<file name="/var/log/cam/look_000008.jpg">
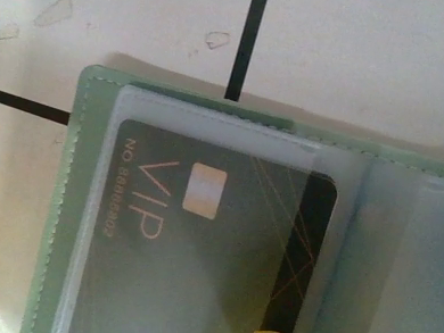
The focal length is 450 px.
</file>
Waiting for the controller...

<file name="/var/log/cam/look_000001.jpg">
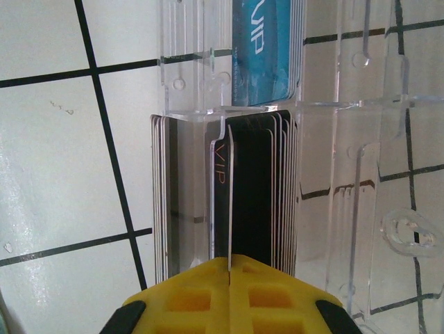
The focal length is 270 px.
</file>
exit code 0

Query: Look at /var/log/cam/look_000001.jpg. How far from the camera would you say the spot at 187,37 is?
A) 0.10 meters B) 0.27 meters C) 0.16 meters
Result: C
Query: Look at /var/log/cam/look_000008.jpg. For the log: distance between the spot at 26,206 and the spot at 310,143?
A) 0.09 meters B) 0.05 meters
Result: A
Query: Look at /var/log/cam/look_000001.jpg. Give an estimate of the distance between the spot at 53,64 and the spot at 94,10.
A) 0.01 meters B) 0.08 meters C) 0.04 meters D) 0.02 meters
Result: C
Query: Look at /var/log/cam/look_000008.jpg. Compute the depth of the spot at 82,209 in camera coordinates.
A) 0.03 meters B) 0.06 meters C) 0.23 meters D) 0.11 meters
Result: D
